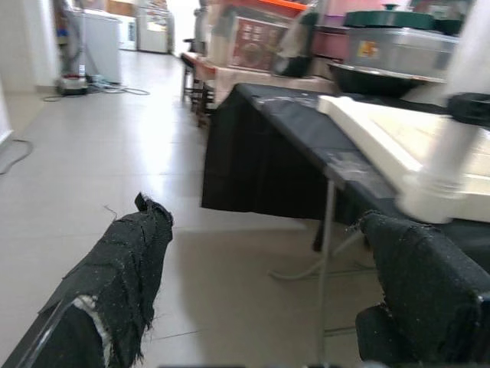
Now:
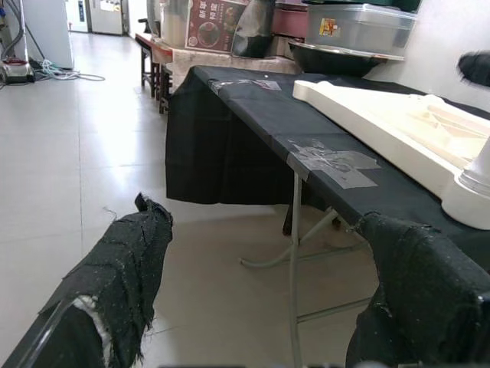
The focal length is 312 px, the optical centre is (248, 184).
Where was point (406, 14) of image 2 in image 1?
[449, 38]
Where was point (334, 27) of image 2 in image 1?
[374, 49]
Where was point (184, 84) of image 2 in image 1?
[227, 100]
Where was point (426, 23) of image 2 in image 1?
[469, 47]
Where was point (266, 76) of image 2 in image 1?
[304, 94]
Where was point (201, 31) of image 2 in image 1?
[245, 52]
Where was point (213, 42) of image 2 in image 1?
[255, 62]
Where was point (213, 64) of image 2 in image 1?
[254, 81]
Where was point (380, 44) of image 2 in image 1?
[420, 66]
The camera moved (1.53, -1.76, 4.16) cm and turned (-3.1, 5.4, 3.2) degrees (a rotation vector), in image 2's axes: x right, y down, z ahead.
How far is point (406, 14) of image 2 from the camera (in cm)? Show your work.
Same point in image 1: (449, 38)
Lens distortion: small
With the camera's turn undone = (449, 38) rotated by (3.1, -5.4, -3.2) degrees = (406, 15)
Shift in y = 15 - 14 = 1 px, too small to triangulate
Estimated depth: about 110.8 cm
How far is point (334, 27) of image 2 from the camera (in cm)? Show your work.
Same point in image 1: (374, 49)
Lens distortion: small
With the camera's turn undone = (374, 49) rotated by (3.1, -5.4, -3.2) degrees = (336, 27)
Shift in x = 336 - 334 = 2 px, too small to triangulate
Estimated depth: about 114.7 cm
